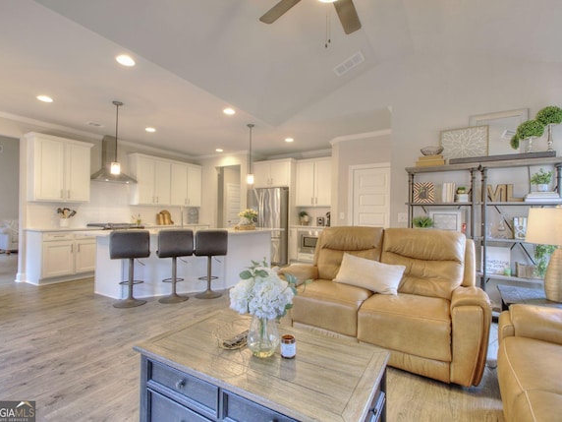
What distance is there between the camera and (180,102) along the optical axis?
375 cm

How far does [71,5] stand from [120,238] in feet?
7.66

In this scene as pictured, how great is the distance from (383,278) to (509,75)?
2.86 m

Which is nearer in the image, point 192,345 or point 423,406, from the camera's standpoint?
point 192,345

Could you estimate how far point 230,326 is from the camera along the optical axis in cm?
176

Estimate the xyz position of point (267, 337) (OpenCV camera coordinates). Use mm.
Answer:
(-62, 614, 1378)

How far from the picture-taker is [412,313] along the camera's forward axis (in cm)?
204

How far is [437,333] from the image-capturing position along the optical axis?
1.90m

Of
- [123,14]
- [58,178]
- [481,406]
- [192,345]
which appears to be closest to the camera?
[192,345]

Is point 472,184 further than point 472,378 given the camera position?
Yes

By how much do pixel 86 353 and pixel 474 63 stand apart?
5.08 meters

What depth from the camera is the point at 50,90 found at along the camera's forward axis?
11.5 feet

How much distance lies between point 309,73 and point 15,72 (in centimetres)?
324

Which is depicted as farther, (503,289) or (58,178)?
(58,178)

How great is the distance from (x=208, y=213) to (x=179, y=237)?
11.7 feet

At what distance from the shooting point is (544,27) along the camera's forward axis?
263 centimetres

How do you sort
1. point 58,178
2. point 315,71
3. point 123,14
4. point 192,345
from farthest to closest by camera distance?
point 58,178 → point 315,71 → point 123,14 → point 192,345

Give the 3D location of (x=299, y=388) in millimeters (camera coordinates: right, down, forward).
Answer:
(75, 713, 1143)

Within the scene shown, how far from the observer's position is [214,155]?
282 inches

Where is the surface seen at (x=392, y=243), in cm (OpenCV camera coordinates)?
(112, 33, 283)

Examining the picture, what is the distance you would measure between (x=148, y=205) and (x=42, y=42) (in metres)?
4.20

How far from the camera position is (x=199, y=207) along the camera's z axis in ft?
24.4

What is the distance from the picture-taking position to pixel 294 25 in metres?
2.89
